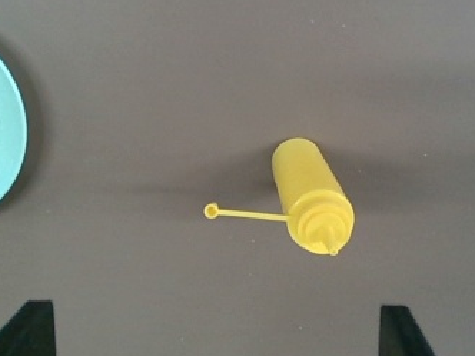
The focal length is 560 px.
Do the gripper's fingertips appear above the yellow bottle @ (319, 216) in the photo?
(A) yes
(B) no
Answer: (B)
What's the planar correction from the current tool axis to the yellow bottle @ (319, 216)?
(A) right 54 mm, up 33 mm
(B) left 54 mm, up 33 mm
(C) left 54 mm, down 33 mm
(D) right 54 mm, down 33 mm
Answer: (D)
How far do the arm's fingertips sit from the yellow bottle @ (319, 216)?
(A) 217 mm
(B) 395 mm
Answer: (A)
